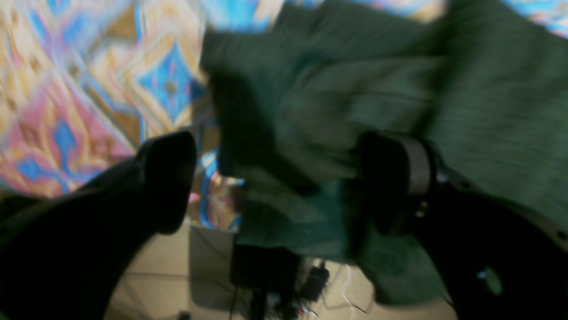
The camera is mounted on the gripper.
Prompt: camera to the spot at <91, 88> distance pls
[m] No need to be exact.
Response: About 0.13m.

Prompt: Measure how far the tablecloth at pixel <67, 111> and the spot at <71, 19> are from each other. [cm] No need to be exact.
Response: It's about 5cm.

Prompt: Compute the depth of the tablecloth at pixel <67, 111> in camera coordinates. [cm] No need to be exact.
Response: The camera is 14cm from the tablecloth at pixel <67, 111>.

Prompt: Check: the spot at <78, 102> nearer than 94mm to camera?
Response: No

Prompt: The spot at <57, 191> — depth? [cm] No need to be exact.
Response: It's 15cm away.

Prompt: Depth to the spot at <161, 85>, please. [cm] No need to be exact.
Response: 13cm from the camera.

